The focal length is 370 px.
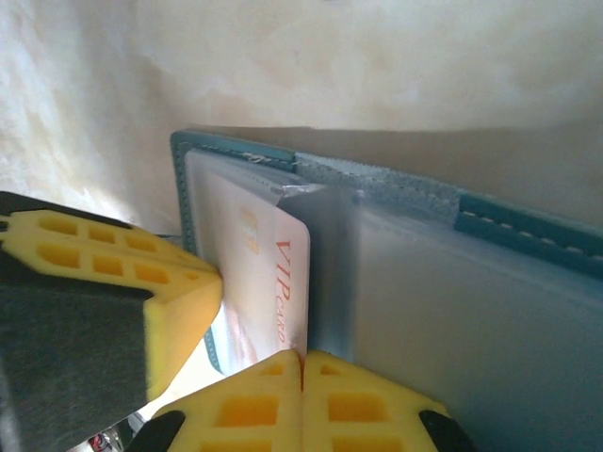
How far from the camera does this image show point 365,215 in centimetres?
8.1

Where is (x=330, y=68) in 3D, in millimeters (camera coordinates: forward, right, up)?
(83, 6, 36)

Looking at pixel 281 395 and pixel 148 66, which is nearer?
pixel 281 395

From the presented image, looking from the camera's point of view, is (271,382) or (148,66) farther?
(148,66)

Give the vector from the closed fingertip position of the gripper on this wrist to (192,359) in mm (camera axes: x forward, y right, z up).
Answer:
(91, -55, -29)

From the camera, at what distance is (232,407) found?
2.74 inches

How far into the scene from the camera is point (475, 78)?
2.59 inches

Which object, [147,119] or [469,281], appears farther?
[147,119]

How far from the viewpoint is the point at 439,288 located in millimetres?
73

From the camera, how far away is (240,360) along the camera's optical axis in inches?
5.20

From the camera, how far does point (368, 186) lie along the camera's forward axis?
82 mm

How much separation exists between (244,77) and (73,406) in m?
0.10

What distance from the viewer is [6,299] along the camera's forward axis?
74 mm

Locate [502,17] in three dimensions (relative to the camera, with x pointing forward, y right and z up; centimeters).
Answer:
(6.0, 3.3, 3.5)

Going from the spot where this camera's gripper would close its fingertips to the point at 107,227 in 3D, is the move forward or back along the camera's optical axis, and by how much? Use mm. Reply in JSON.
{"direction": "forward", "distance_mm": 25}

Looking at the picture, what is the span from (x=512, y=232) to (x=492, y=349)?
0.073 ft

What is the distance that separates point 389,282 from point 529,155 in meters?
0.04

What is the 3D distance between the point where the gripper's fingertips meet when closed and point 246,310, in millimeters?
31

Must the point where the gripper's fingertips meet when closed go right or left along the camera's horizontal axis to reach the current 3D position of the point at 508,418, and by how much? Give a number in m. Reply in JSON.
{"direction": "right", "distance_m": 0.039}

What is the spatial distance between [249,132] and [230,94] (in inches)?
0.47

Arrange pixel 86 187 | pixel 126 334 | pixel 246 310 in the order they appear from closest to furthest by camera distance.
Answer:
pixel 126 334 → pixel 246 310 → pixel 86 187

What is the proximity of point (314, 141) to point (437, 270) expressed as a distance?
0.141 feet

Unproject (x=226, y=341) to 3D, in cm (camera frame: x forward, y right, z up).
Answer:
(13.9, -2.8, -4.2)

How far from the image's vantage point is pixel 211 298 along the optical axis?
0.397 feet

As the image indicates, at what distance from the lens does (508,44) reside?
0.06m

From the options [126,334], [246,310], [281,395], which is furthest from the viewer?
[246,310]

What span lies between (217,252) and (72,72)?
0.361ft
